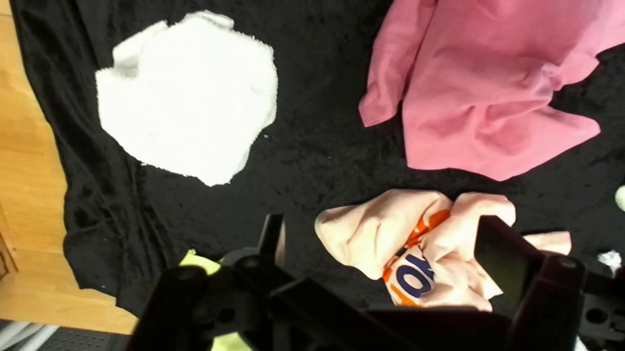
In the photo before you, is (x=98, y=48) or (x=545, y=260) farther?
(x=98, y=48)

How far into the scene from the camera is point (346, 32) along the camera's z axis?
1.155 ft

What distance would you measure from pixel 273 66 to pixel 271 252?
25.4cm

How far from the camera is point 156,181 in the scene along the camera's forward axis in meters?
0.430

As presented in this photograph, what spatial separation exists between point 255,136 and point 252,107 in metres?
0.036

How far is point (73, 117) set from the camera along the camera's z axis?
0.392 meters

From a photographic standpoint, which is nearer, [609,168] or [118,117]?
[118,117]

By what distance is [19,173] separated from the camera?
434 millimetres

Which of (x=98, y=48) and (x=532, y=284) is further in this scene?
(x=98, y=48)

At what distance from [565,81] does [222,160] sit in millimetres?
324

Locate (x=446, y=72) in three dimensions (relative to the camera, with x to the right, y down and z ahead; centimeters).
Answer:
(11.5, -9.1, 31.1)

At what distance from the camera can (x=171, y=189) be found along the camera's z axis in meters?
0.436

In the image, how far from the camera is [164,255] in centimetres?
47.7

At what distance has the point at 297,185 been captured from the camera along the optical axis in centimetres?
42.9

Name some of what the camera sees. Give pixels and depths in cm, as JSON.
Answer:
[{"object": "lettered peach cloth", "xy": [449, 243], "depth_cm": 38.2}, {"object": "black velvet drape", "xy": [312, 161], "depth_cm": 41.4}]

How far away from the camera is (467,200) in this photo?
0.404m

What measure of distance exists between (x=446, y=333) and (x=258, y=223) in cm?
38.5

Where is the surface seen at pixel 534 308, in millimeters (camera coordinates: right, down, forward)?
(54, 32, 87)
